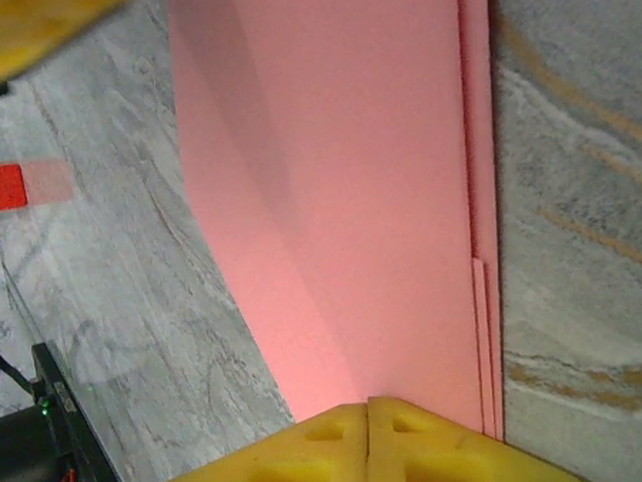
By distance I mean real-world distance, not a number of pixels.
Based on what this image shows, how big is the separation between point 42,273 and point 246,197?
1.126 ft

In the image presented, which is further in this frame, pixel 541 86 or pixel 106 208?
pixel 106 208

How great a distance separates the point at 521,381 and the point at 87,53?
19.1 centimetres

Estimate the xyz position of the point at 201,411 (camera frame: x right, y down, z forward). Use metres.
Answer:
(-0.037, 0.054, 0.181)

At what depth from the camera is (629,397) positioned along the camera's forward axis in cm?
5.9

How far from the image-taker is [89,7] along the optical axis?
9.7cm

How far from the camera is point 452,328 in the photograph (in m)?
0.077

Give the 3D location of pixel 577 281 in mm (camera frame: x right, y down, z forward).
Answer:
(29, 5, 61)

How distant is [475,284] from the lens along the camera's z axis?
72mm

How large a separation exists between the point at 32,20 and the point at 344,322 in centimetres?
7.0

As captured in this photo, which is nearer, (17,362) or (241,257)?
(241,257)

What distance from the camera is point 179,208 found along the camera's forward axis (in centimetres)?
16.0

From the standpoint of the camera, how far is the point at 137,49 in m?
0.160

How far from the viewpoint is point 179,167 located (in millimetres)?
153

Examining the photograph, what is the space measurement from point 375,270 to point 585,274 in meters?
0.035

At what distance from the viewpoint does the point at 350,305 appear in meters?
0.097

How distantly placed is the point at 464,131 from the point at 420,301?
2.6 cm

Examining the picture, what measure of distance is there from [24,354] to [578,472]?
68.2 centimetres

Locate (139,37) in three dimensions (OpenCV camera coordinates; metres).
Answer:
(-0.051, -0.057, 0.157)

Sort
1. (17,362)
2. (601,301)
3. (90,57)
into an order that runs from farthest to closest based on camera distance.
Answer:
(17,362), (90,57), (601,301)

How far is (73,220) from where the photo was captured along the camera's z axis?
0.284 metres

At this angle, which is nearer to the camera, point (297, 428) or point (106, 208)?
point (297, 428)

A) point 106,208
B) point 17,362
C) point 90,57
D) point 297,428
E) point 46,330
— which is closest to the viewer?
point 297,428
